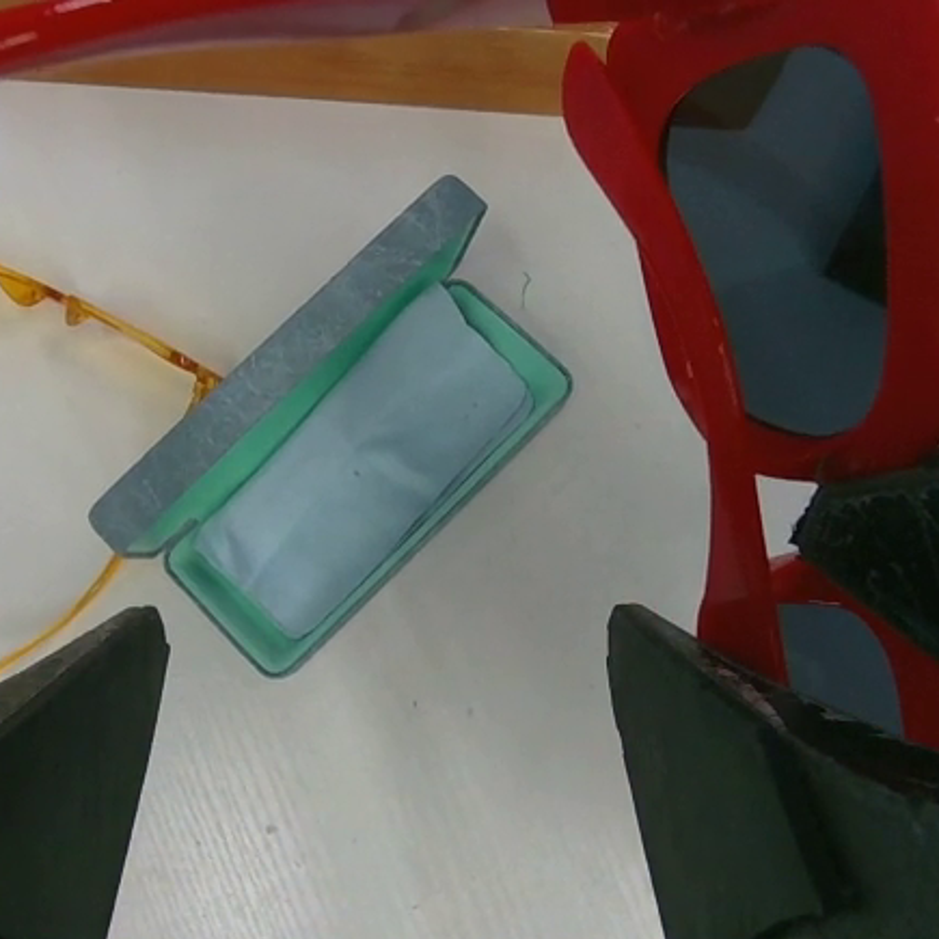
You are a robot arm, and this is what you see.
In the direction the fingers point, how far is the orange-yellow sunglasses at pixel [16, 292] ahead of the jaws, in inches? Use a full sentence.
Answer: Counting only the direction the gripper points, the orange-yellow sunglasses at pixel [16, 292] are ahead of the jaw tips by 7.6 inches.
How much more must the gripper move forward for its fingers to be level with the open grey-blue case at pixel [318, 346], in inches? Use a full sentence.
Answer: Depth-wise, along the approach, the open grey-blue case at pixel [318, 346] lies in front of the fingers by 4.9 inches.
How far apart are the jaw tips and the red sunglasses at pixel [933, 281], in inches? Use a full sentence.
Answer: The distance from the fingertips to the red sunglasses at pixel [933, 281] is 3.8 inches.
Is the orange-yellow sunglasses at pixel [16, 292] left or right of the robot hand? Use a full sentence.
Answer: Relative to my fingers, the orange-yellow sunglasses at pixel [16, 292] are on my left.
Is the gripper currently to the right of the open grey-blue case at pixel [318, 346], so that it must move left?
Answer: Yep.
